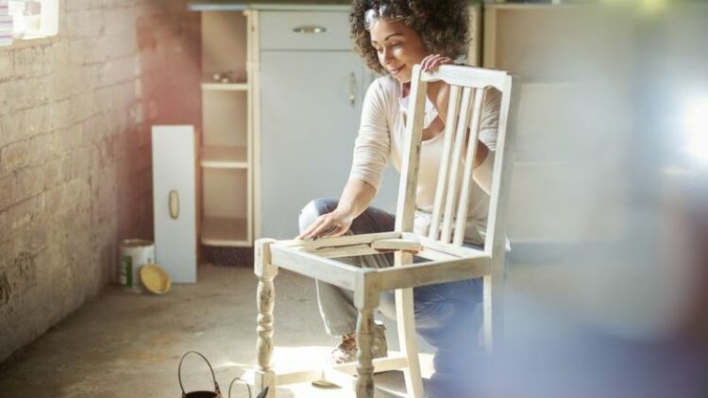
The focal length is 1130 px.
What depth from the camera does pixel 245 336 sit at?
3.47 metres

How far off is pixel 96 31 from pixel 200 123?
119 cm

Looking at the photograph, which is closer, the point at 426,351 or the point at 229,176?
the point at 426,351

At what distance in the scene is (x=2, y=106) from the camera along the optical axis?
3111 mm

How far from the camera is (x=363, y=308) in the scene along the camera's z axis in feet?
7.30

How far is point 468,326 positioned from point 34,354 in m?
1.29

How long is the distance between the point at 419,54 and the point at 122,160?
1.79 m

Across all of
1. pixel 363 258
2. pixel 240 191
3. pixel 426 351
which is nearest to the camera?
pixel 363 258

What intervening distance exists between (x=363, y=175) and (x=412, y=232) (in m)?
0.22

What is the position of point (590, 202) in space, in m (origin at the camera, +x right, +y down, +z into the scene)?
(0.94, 0.01, 4.50)

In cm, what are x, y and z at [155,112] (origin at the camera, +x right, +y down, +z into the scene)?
(-83, -36, 473)

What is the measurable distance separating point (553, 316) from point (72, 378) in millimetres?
1523

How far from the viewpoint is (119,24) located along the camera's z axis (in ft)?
13.7

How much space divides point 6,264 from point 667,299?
7.13ft

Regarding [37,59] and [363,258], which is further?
[37,59]

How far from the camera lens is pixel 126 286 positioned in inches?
160

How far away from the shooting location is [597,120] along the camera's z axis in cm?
451

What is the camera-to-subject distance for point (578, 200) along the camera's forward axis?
177 inches

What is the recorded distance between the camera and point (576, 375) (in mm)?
3033

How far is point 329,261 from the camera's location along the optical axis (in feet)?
7.59

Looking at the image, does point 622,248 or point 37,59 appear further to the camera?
point 622,248

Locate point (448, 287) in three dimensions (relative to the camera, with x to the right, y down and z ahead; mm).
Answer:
(238, 221, 2836)

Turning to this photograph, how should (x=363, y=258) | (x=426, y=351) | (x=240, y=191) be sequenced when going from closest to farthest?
(x=363, y=258)
(x=426, y=351)
(x=240, y=191)
